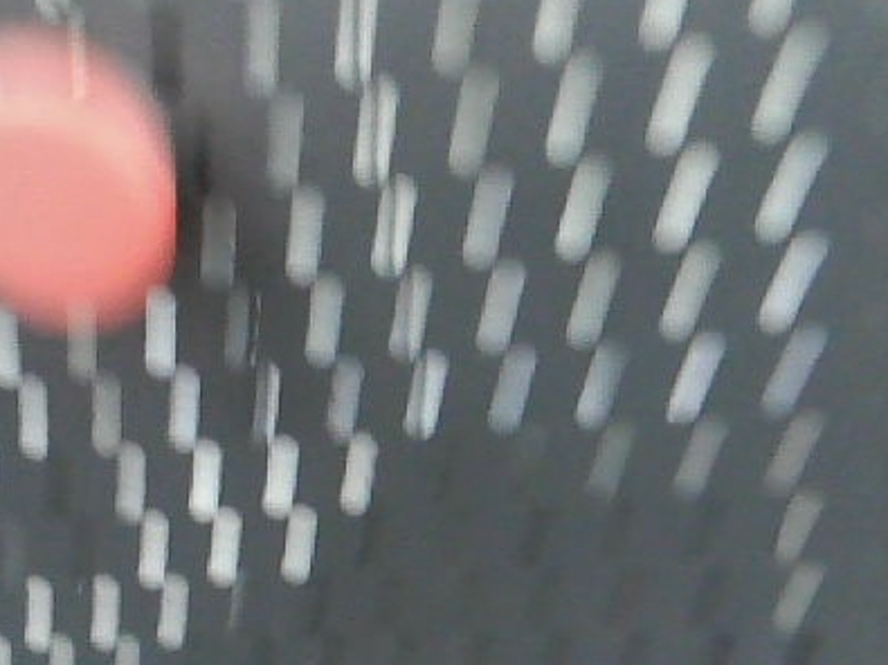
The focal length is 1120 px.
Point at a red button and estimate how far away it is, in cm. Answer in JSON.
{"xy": [55, 174], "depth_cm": 17.1}
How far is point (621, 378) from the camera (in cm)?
18.8
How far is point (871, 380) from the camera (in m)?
0.180
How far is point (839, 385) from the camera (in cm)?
18.2
